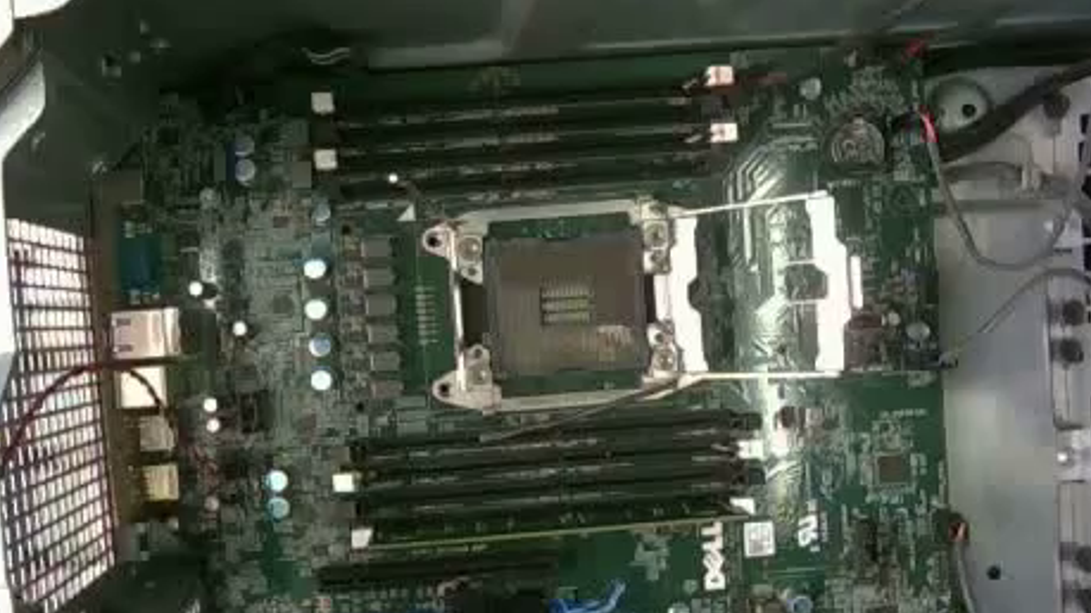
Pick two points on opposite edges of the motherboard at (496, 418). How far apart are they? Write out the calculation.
Actual size ≈ 30.4 cm
Endpoints: (120, 435), (939, 399)
Size in the image = √((939 - 120)² + (435 - 399)²) = 820 px
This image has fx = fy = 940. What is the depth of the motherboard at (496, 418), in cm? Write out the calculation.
Distance = focal length · actual size / size in the image = 940 · 30.4 / 820 = 34.8 cm
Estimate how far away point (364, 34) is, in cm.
31.8
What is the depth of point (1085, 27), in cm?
35.0
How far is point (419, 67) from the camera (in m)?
0.347
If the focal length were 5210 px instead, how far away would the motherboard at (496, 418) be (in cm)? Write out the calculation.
Distance = focal length · actual size / size in the image = 5210 · 30.4 / 820 = 193.2 cm
